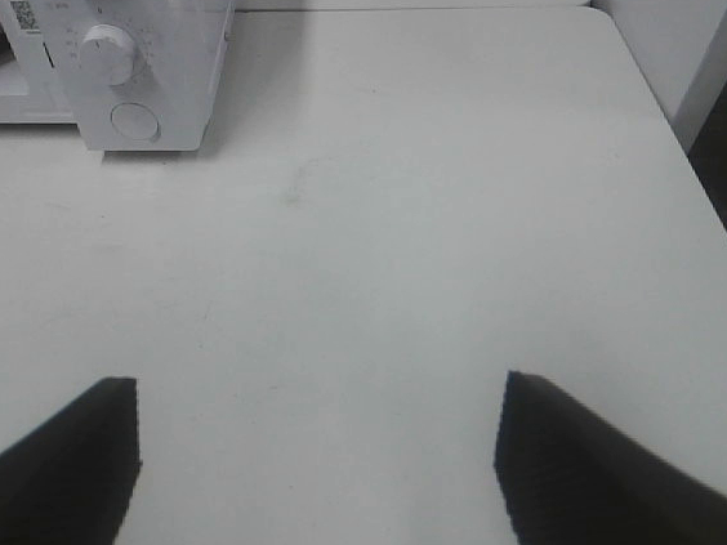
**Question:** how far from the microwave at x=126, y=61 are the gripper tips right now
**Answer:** 38.4 cm.

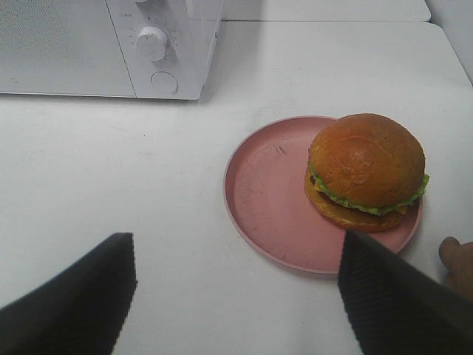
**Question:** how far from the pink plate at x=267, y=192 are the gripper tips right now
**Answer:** 31.9 cm.

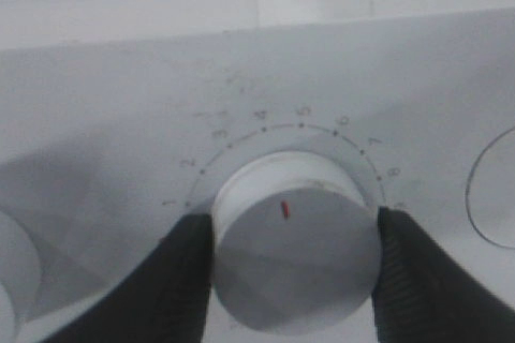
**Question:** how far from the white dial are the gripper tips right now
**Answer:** 1.1 cm.

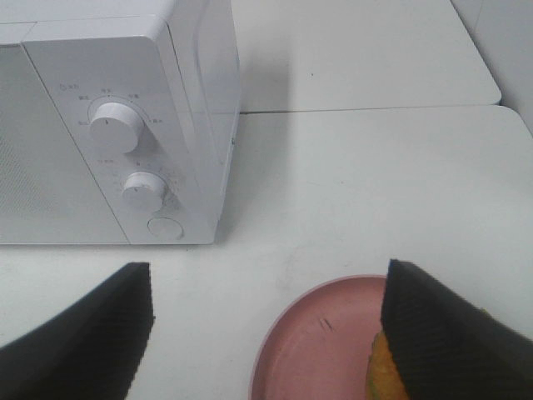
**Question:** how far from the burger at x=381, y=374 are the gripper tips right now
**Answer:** 20.7 cm.

